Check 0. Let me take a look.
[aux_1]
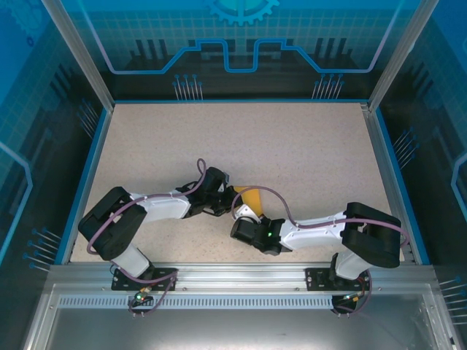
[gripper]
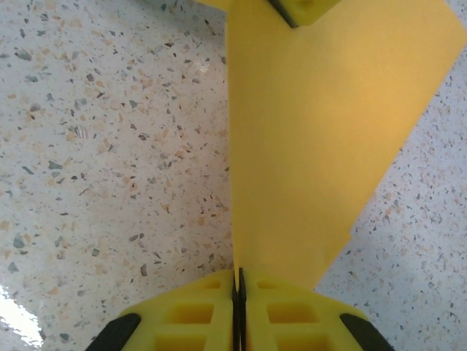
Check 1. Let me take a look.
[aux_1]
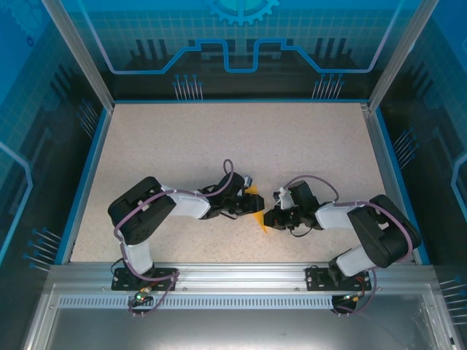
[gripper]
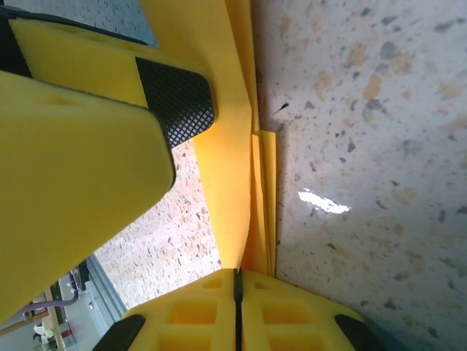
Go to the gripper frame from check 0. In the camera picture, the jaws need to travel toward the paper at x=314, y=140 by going up.
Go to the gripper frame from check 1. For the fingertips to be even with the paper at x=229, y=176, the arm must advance 1.1 centimeters.
